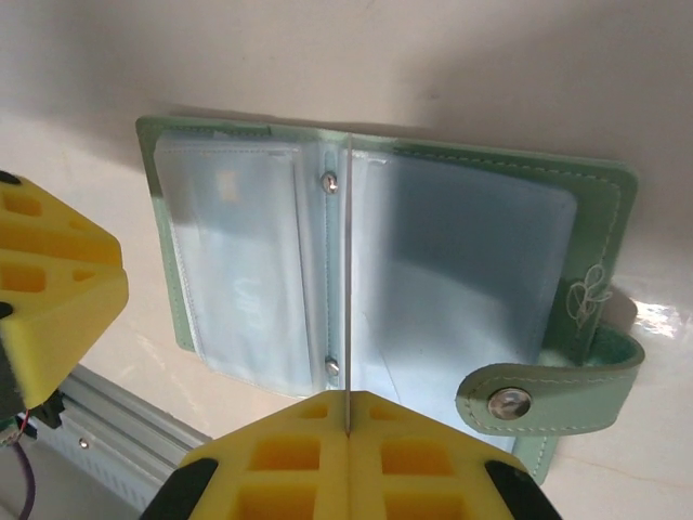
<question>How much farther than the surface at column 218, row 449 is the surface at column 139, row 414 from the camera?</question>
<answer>20.6 cm more distance.</answer>
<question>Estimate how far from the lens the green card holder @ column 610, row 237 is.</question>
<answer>10.3 cm or so.</answer>
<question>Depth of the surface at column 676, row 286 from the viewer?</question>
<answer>Around 10.0 cm.</answer>
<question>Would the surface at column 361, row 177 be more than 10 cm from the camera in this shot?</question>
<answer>Yes</answer>
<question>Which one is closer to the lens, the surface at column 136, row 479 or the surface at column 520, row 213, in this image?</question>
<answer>It looks like the surface at column 520, row 213 is nearer.</answer>
